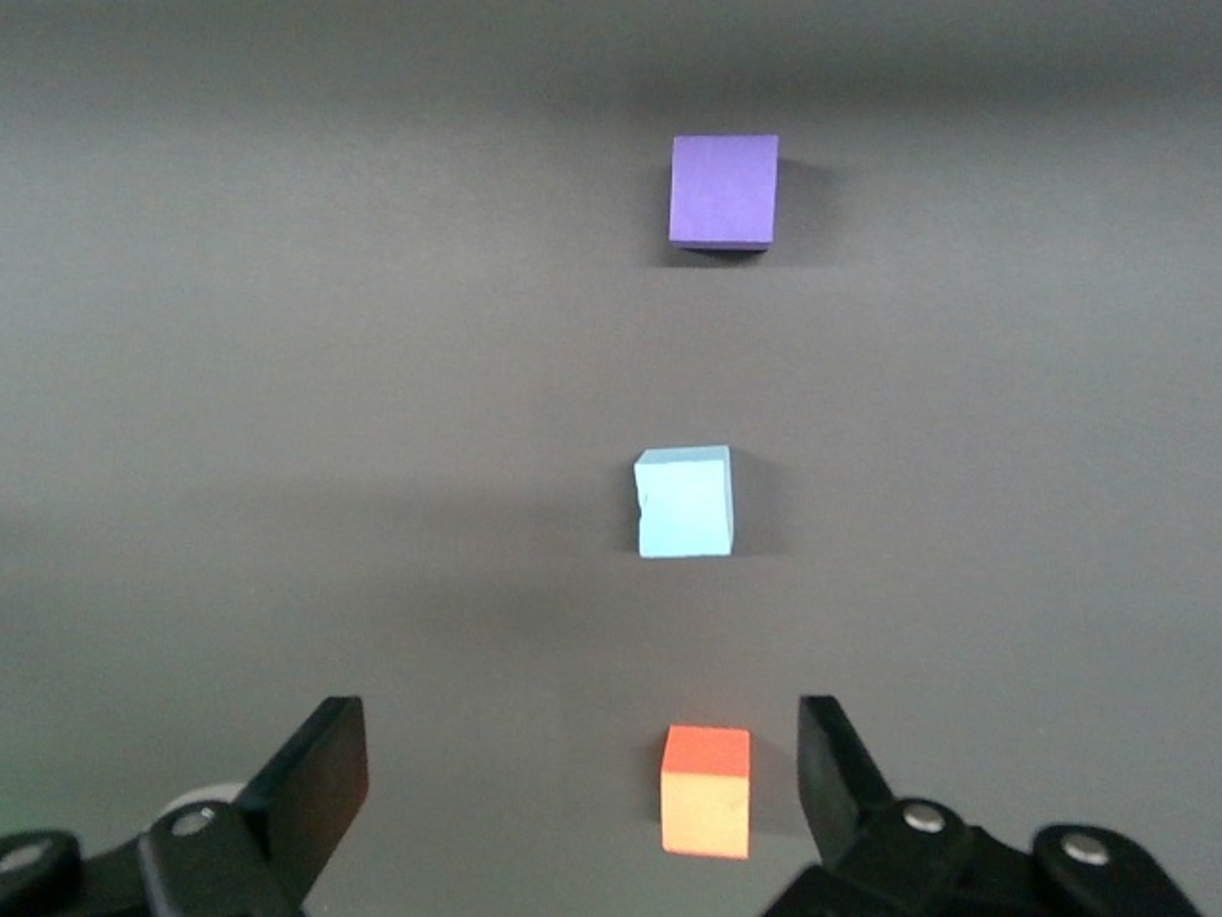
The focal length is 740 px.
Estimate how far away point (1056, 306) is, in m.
0.471
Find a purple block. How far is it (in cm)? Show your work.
Location: (722, 176)
Opposite edges: (724, 136), (724, 249)
Apparent span = 249 - 136 = 113 px
Actual span ~ 6.5 cm
Depth = focal length * actual span / apparent span = 740 * 6.5 / 113 = 42.6 cm
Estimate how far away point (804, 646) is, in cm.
54.2
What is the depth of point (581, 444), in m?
0.542
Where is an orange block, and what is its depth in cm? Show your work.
Location: (707, 763)
Opposite edges: (661, 792), (749, 792)
Apparent span = 749 - 661 = 88 px
Actual span ~ 6.1 cm
Depth = focal length * actual span / apparent span = 740 * 6.1 / 88 = 51.3 cm
